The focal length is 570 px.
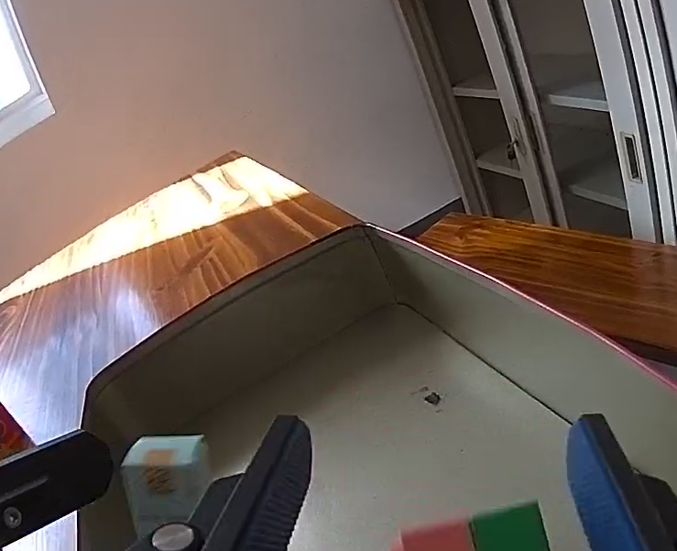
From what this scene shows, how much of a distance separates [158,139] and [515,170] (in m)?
0.954

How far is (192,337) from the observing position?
29.3 centimetres

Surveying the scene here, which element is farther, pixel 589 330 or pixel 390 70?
pixel 390 70

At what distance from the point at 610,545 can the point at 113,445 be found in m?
0.244

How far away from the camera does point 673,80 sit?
77.9 centimetres

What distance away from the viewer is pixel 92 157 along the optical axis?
1332mm

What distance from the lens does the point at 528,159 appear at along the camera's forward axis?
1.321 meters

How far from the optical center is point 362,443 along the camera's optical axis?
0.797 feet

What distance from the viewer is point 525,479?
19.1cm

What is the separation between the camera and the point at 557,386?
0.200m

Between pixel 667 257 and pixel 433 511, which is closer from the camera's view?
pixel 433 511

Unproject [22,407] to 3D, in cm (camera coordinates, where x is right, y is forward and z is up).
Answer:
(-28.2, 43.2, -11.1)

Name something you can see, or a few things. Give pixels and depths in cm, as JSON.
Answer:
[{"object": "carton", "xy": [166, 478], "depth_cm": 16.9}]

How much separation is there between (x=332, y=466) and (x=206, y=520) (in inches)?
6.26

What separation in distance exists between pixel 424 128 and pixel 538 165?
1.378 ft

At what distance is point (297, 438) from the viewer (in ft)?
0.359

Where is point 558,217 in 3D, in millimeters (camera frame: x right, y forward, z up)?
(558, 1364, 150)

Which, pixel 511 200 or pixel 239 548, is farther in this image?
pixel 511 200
